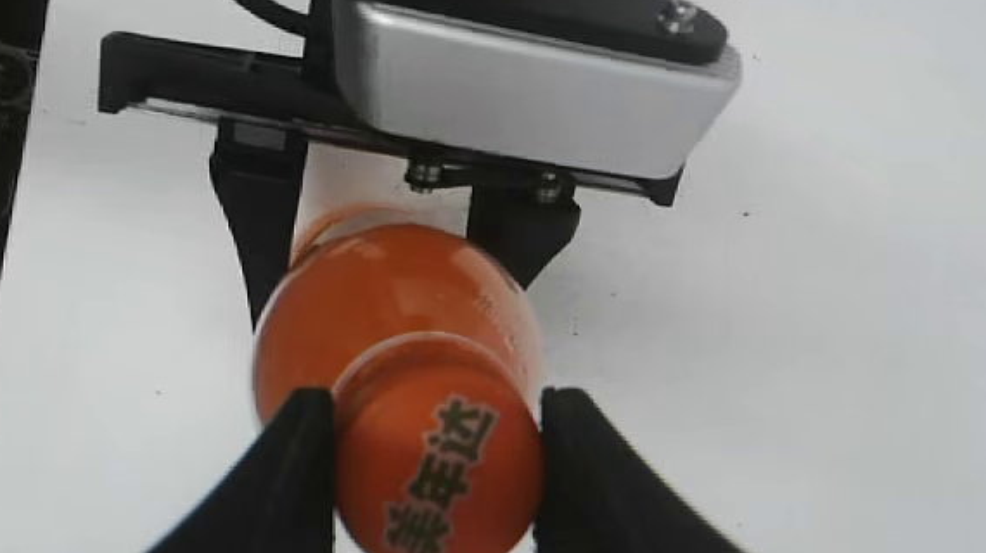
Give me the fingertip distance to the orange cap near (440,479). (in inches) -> The gap is 0.4 inches.
